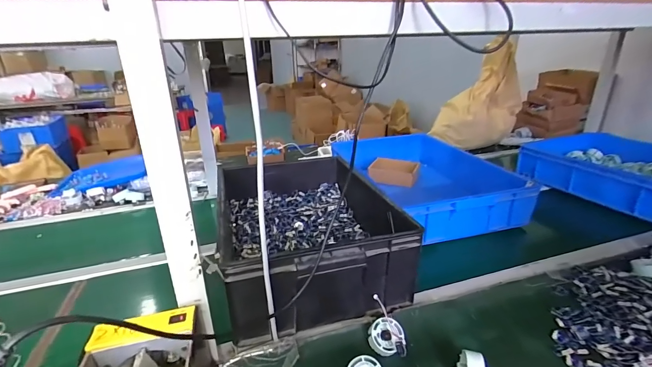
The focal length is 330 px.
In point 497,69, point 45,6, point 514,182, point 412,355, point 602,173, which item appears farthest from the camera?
point 497,69

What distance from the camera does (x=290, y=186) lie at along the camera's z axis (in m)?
0.967

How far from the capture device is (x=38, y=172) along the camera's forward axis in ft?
6.719

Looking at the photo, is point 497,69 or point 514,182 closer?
point 514,182

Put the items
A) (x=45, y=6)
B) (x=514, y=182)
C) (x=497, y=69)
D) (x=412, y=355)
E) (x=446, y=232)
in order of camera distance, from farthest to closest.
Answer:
(x=497, y=69)
(x=514, y=182)
(x=446, y=232)
(x=412, y=355)
(x=45, y=6)

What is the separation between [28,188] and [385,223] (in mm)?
1386

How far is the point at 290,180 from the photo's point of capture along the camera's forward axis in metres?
0.963

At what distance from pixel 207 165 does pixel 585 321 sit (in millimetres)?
1060

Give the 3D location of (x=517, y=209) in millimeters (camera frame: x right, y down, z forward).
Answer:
(518, 70, 894)

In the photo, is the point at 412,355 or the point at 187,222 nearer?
the point at 187,222

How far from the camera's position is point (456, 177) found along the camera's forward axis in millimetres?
1254

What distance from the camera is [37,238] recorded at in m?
0.955

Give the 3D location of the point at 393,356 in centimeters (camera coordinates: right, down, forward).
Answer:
(11.0, 28.2, 53.8)

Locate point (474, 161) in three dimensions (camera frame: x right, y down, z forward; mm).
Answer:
(515, -75, 1149)

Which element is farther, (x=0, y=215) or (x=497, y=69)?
(x=497, y=69)

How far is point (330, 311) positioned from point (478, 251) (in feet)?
3.841

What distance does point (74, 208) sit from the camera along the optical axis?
112.8cm

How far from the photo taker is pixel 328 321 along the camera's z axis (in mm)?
611

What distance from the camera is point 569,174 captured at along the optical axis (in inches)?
47.51

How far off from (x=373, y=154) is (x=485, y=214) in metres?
0.638

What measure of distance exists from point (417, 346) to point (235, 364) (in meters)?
0.304

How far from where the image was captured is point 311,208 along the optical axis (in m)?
0.922

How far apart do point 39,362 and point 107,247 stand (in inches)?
21.62
